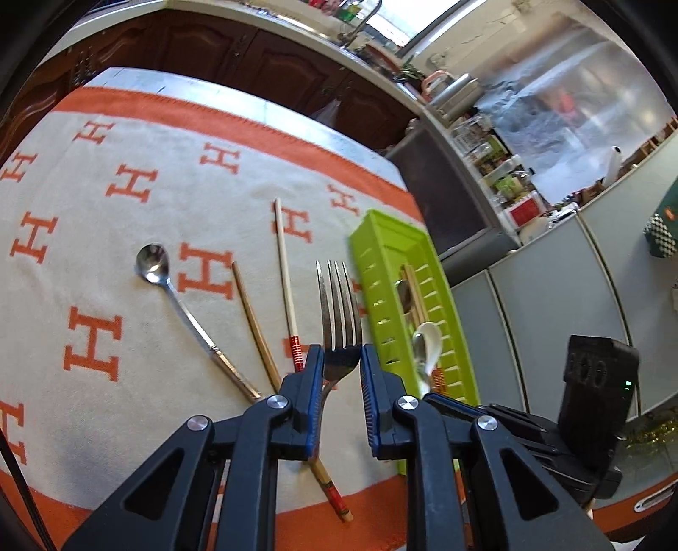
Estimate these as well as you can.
How far away does the spot at (432, 82) sit from the point where this was shot?
A) 545 mm
B) 1631 mm
C) 2821 mm
D) 943 mm
D) 943 mm
I'm trying to tell which is farther from the camera, the spot at (164, 124) or the spot at (115, 339).
A) the spot at (164, 124)
B) the spot at (115, 339)
A) the spot at (164, 124)
Find the distance between the spot at (151, 109) and the camera.
A) 211 mm
B) 831 mm
C) 418 mm
A) 211 mm
Camera-to-spot at (384, 336) range?
A) 251 mm
B) 436 mm
C) 758 mm
A) 251 mm
How far away from the viewer does the spot at (448, 218) sit?
A) 201 mm
B) 103 mm
C) 395 mm
D) 773 mm
D) 773 mm
What distance separates the spot at (524, 108) from the camera?
A) 6439 mm
B) 1538 mm
C) 3146 mm
D) 751 mm
D) 751 mm
Straight-line distance, the spot at (384, 336) to the spot at (115, 339)?
A) 233 mm
B) 127 mm
C) 37 mm
D) 69 mm
A) 233 mm
If I drew a straight line from the spot at (448, 218) to the spot at (524, 108), how long would it be?
A) 1204 mm
B) 792 mm
B) 792 mm
